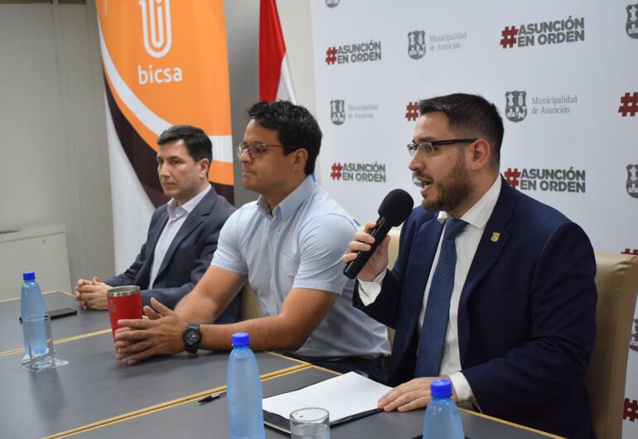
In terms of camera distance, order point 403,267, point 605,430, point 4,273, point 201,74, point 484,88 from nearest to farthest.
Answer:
1. point 605,430
2. point 403,267
3. point 484,88
4. point 201,74
5. point 4,273

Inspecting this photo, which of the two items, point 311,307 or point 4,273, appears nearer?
point 311,307

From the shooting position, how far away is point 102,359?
2.21 m

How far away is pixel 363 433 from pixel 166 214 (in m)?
2.17

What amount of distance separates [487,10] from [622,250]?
114cm

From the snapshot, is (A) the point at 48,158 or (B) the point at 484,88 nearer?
(B) the point at 484,88

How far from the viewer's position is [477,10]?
10.3 feet

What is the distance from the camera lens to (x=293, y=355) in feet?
8.32

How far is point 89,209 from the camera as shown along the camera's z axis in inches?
213

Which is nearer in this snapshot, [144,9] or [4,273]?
[144,9]

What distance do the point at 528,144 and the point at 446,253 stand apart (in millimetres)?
1128

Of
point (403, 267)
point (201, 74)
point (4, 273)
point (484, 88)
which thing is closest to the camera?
point (403, 267)

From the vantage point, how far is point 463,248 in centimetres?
207

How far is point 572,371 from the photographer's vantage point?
182 cm

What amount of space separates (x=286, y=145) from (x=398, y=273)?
0.74 meters

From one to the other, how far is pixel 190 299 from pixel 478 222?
1.17 meters

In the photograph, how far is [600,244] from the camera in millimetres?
2799

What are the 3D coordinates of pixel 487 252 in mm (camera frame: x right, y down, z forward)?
(447, 87, 1971)

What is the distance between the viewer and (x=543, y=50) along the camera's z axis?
293 cm

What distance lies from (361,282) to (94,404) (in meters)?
0.81

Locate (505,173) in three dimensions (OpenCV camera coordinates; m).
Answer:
(0.78, -0.19, 3.10)

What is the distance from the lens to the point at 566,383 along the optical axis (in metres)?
1.83

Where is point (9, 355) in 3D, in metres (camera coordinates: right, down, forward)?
(-0.97, 0.43, 2.34)
